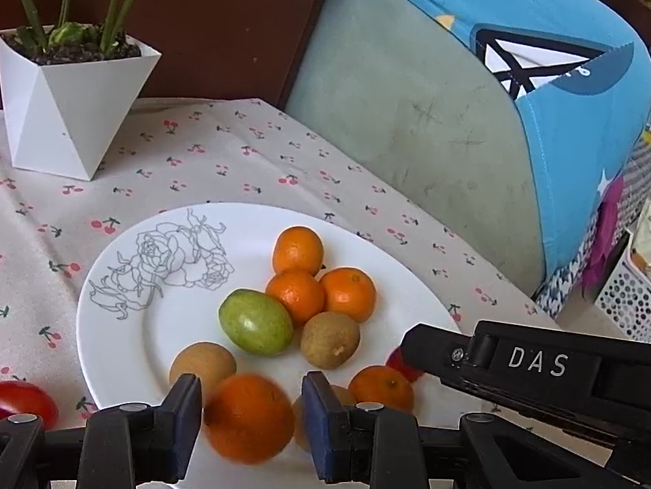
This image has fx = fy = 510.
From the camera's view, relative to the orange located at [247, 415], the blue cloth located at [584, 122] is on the right.
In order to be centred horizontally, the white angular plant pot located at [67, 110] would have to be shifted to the right.
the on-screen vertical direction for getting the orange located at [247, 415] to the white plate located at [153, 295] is up
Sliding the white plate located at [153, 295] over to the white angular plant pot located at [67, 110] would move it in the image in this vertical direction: up.
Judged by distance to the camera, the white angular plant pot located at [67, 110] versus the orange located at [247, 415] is farther.
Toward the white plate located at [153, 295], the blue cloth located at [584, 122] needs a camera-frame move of 11.9 inches left, 4.9 inches down and 3.0 inches back.
